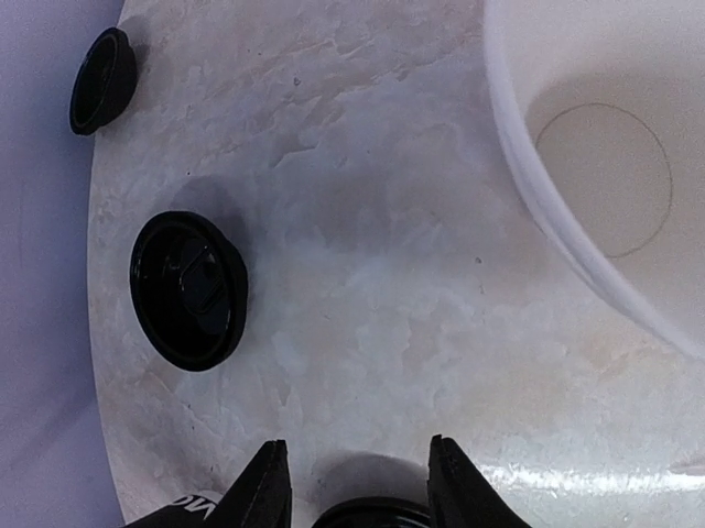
Question: Which one's nearer, point column 46, row 83 or point column 366, row 24?
Answer: point column 366, row 24

Question: Can you tell me whether point column 570, row 85 or point column 152, row 455 is closer to the camera?
Answer: point column 570, row 85

Question: More than 40cm between the camera and point column 273, row 392?
Answer: no

Question: I'd like the distance from the camera to point column 291, row 168. Answer in centimeters.
Answer: about 19.7cm

Question: Kindly provide the distance between point column 469, row 310 and point column 570, row 85. Answer in centimeters.
Answer: about 11.5cm

Question: What's the z-distance of point column 469, row 310 from the camera (centimeters)?
Answer: about 16.8cm

Question: Estimate the distance that separates point column 46, row 83 and point column 291, row 168. Answer in centimeters.
Answer: about 26.8cm

